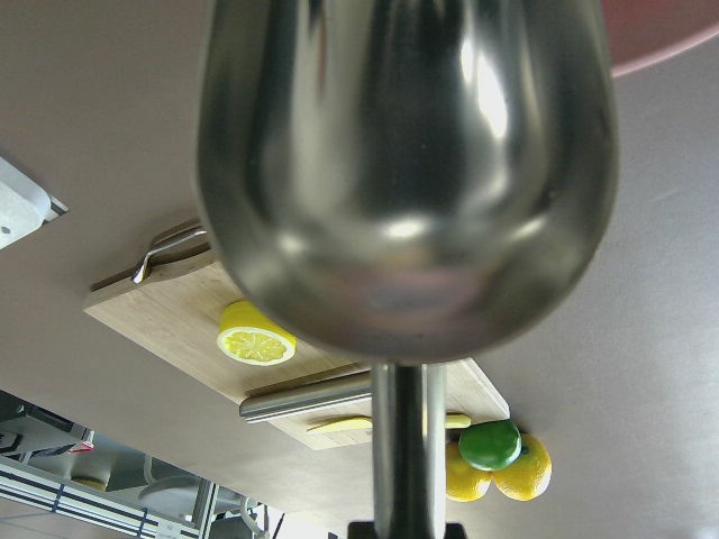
Input: I want to know how far the surface at (174, 313) is from the camera.
Output: 15.7 inches
Input: How far away does the surface at (115, 340) sit from the point where this was shot?
Output: 18.6 inches
Input: What's nearer the camera in this picture, the surface at (336, 489) or the surface at (300, 98)?
Output: the surface at (300, 98)
Input: Is the surface at (328, 83) more distant from the camera than 3 inches?
Output: yes
Input: Is the distance from the camera to the surface at (25, 46) greater than the distance to the surface at (565, 73)?
Output: yes
